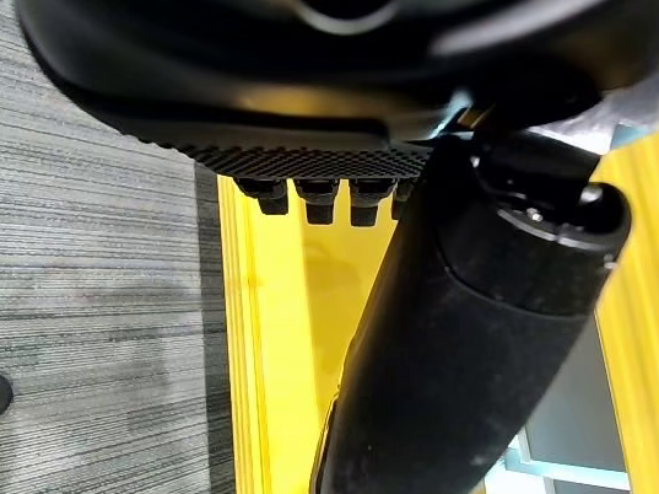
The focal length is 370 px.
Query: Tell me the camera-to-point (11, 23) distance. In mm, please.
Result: 521
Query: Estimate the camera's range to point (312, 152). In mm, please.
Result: 73
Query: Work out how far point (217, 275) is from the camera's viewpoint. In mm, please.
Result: 603
